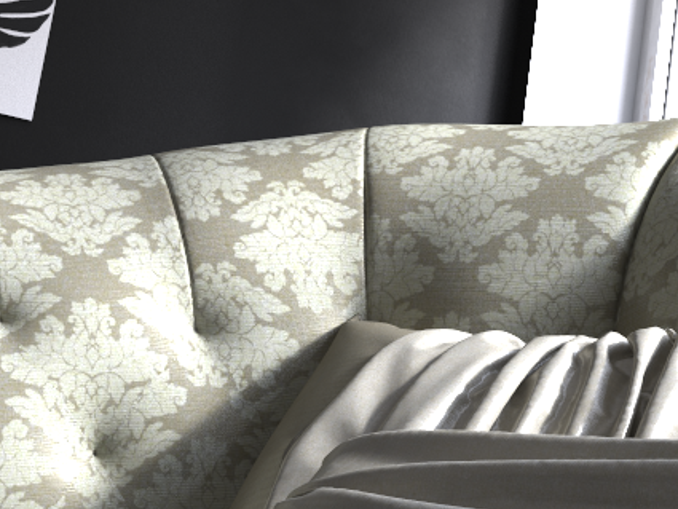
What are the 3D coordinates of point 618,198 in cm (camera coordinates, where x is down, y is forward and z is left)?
(-6, 155, -29)

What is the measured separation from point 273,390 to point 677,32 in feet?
8.42

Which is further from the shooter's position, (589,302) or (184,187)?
(184,187)

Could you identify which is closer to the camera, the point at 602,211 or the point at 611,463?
the point at 611,463

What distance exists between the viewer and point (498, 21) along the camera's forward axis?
3.88 meters

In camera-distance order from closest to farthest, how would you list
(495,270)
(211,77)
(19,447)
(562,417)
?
(562,417) → (19,447) → (495,270) → (211,77)

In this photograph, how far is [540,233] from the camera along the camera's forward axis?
60.8 inches

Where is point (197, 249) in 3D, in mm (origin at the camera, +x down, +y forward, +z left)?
(-6, 1575, 157)

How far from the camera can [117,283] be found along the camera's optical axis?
1537 mm

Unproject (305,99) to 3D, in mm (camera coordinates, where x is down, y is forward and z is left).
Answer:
(-388, 3664, 88)

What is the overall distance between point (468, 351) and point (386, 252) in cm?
31

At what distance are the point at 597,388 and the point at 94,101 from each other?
2.46 meters

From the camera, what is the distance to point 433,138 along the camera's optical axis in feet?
5.57

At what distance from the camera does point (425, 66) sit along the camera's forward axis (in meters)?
3.79

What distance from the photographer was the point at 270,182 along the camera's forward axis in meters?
1.64

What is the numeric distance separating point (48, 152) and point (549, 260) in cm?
212

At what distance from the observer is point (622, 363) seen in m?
1.25

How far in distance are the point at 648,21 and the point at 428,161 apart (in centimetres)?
240

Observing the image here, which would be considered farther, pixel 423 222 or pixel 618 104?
pixel 618 104

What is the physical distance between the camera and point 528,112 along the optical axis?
3.76 metres

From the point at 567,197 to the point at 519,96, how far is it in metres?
2.29

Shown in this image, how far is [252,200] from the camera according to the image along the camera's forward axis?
1620 mm

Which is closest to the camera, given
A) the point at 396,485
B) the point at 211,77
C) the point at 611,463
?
the point at 611,463
